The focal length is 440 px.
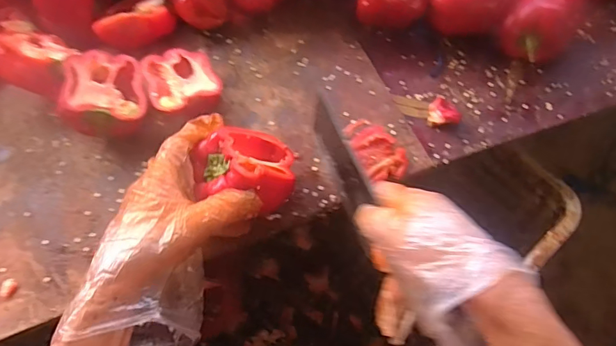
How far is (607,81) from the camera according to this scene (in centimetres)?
50.0

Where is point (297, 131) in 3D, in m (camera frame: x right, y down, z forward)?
(-0.009, -0.045, 0.484)

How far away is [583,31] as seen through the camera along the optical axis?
1.742ft

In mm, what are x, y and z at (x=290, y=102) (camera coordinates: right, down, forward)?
(-18, -79, 504)

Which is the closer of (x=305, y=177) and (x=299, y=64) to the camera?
(x=305, y=177)

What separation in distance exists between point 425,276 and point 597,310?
61.5 cm

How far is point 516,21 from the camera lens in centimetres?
47.9

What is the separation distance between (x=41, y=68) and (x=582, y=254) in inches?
33.04

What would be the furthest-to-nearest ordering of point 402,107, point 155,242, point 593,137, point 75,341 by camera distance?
point 593,137 → point 402,107 → point 155,242 → point 75,341

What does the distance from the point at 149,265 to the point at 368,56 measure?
1.125ft

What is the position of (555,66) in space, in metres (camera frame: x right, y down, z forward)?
(0.302, -0.129, 0.513)

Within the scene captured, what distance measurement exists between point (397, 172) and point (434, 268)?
184 millimetres

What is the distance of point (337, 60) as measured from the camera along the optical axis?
52.8 cm

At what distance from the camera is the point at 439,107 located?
48.2 cm

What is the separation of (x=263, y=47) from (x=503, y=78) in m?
0.29

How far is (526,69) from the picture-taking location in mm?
514

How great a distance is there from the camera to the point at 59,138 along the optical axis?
1.602 ft

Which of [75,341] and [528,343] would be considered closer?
[528,343]

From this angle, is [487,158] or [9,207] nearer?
[9,207]

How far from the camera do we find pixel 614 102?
0.49m

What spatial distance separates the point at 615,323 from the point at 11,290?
829 millimetres

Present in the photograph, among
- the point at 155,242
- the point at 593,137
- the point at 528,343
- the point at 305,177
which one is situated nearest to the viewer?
the point at 528,343

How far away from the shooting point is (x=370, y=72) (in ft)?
1.69
